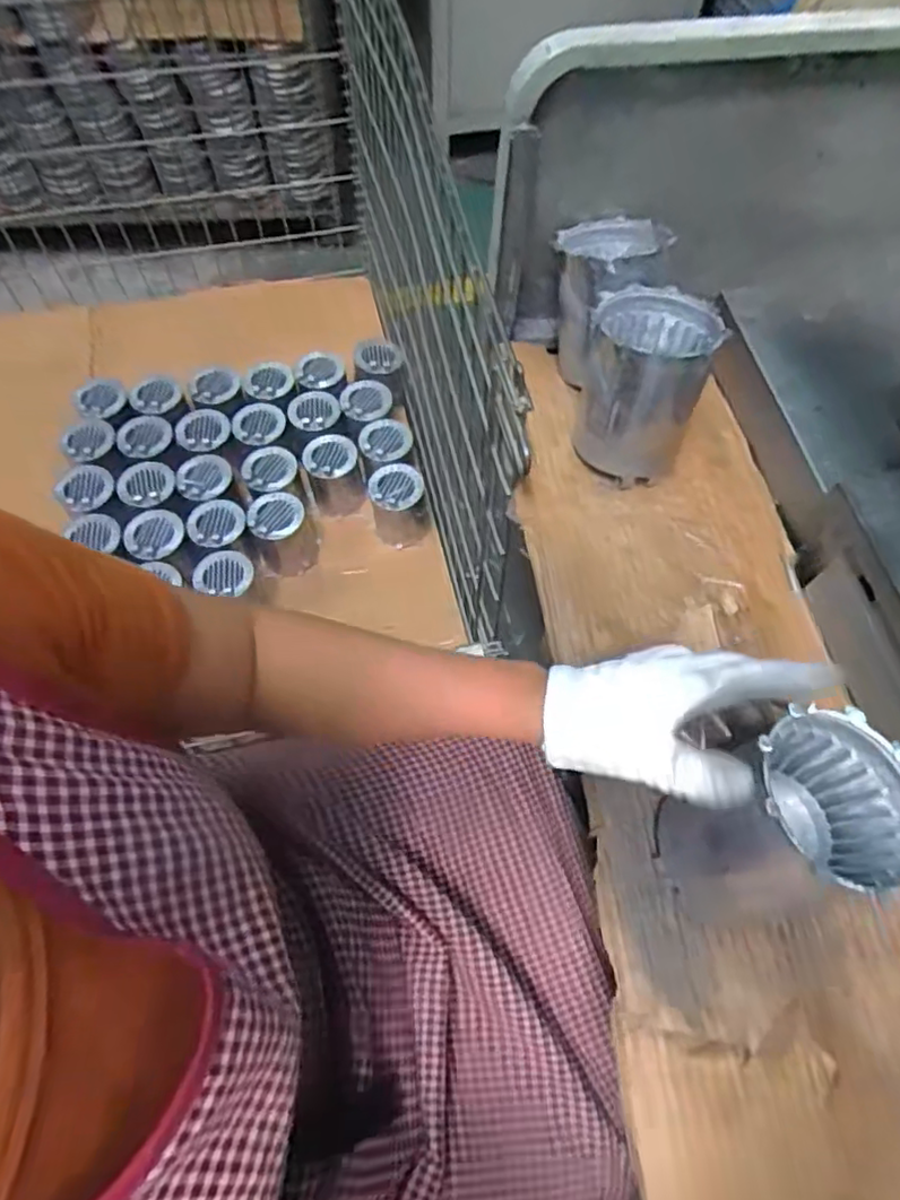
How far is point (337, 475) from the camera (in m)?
1.115
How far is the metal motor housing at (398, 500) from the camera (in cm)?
113.4
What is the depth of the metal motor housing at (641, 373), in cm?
54.7
